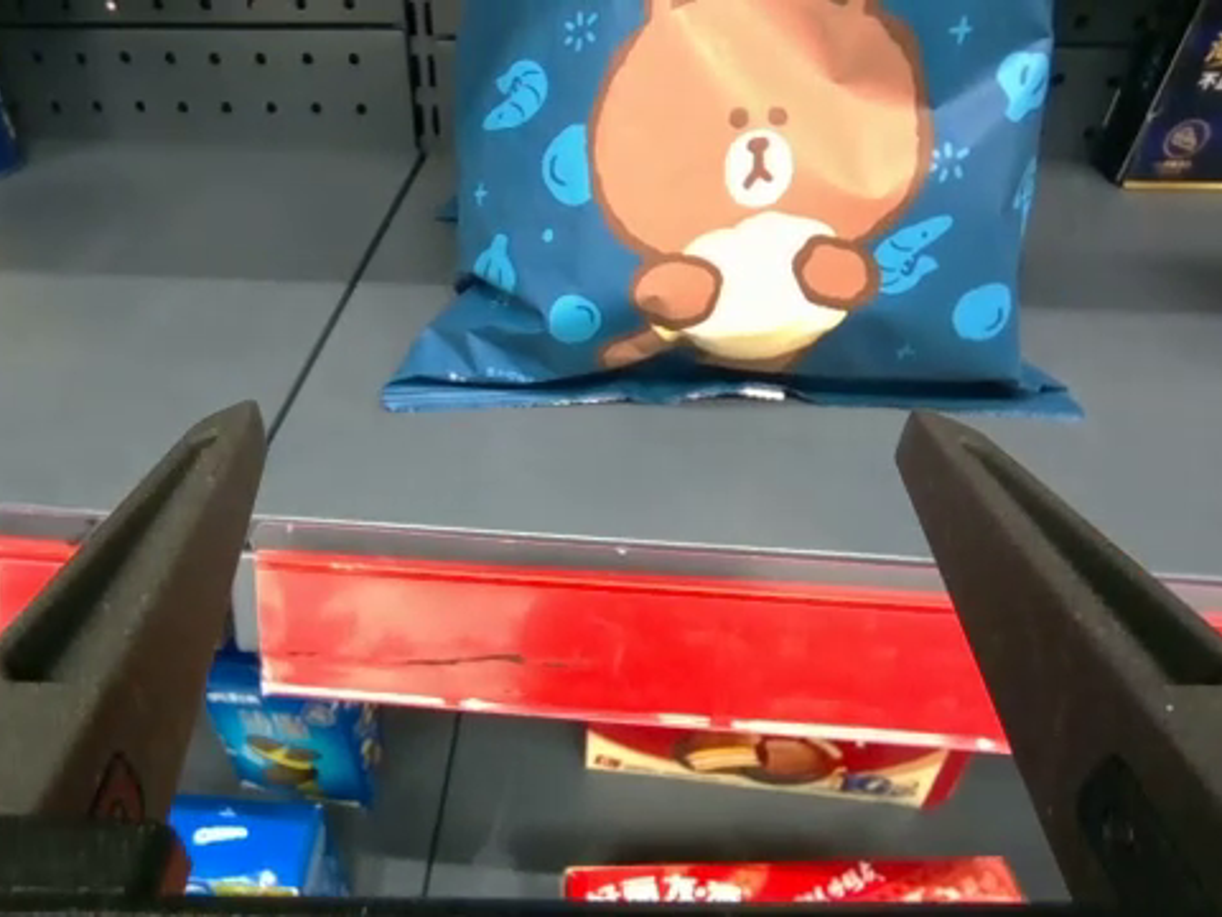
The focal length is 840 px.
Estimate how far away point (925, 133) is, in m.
0.20
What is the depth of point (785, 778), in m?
0.57
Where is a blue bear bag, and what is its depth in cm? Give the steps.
Position in the image: (749, 161)
Edges: (458, 203), (1028, 207)
Size in the image = √((1028 - 458)² + (207 - 203)²) = 570 px
True size ≈ 15.3 cm
Distance from the camera = focal length · true size / size in the image = 840 · 15.3 / 570 = 22.5 cm
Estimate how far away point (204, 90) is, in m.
0.44
